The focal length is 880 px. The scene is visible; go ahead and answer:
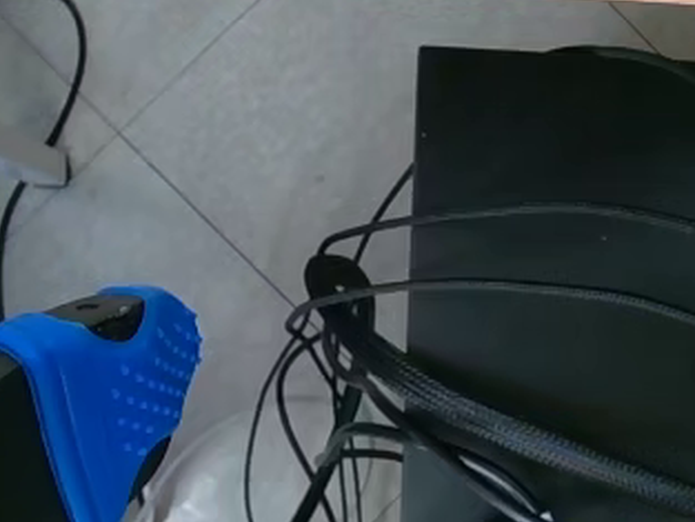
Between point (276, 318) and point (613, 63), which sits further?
point (276, 318)

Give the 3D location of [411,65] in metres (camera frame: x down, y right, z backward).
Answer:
(-0.196, 0.066, -0.885)

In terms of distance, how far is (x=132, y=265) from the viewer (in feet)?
2.935

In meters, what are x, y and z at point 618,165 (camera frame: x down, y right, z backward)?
(-0.042, 0.120, -0.375)

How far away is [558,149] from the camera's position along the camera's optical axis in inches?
14.84

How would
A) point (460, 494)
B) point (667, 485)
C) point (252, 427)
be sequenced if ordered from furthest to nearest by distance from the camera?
point (252, 427) > point (460, 494) > point (667, 485)

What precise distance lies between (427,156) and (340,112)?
20.41 inches

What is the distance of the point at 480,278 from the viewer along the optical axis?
365mm

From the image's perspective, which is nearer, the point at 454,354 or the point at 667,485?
the point at 667,485

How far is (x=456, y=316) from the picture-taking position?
378 millimetres

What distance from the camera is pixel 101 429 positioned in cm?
9.9

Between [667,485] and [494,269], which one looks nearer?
[667,485]

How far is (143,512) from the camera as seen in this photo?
0.870m

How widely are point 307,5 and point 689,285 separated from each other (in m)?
0.621

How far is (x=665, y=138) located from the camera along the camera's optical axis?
375 millimetres

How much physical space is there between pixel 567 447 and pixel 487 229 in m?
0.100

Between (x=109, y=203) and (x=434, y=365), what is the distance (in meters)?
0.595

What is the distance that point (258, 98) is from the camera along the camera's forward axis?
89.7cm

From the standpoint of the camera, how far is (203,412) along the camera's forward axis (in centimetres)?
88.2

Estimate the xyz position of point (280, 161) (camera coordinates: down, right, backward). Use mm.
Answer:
(-99, -63, -891)

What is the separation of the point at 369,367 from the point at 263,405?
19.78 inches

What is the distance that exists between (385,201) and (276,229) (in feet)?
0.366

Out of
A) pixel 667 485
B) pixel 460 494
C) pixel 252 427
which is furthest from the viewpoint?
pixel 252 427
